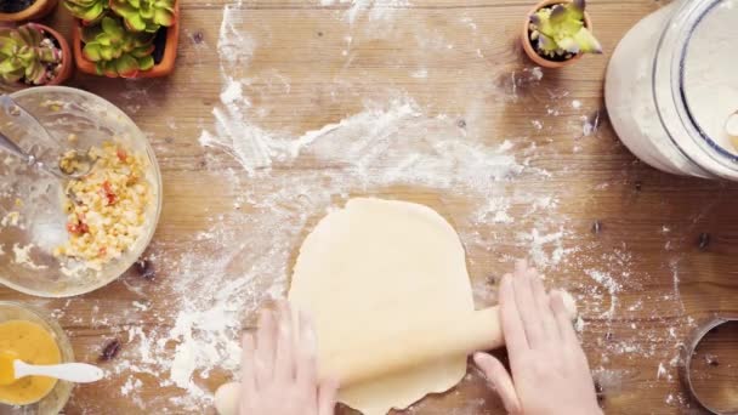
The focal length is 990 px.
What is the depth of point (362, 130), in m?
1.092
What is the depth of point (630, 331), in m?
1.101
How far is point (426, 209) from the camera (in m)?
1.087
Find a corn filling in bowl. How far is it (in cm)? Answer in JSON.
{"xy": [104, 205], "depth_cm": 106.6}
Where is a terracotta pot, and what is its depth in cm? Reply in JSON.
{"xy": [64, 57], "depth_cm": 105.4}
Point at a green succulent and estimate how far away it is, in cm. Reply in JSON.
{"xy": [118, 49], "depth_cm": 101.9}
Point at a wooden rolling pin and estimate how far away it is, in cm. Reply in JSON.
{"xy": [415, 345], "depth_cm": 104.6}
